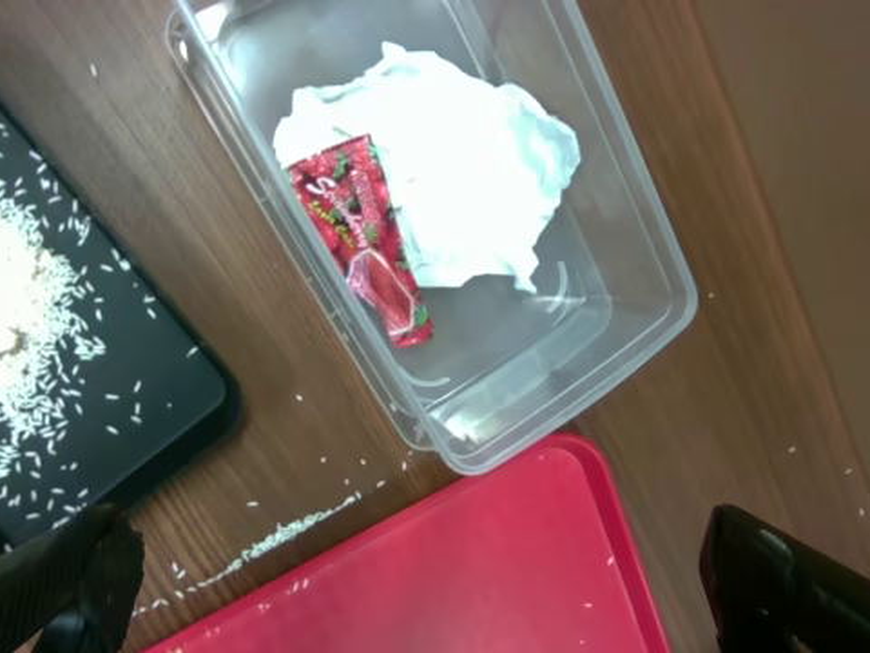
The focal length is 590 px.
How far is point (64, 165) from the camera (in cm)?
34.3
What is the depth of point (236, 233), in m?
0.374
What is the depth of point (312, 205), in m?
0.350
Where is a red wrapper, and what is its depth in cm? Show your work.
Pixel: (338, 178)
Edges: (327, 151), (404, 345)
Size in pixels = √((404 − 327)² + (345 − 151)²) = 209 px
Real size ≈ 13.2 cm
Distance = focal length × real size / size in pixels = 590 × 13.2 / 209 = 37.3 cm
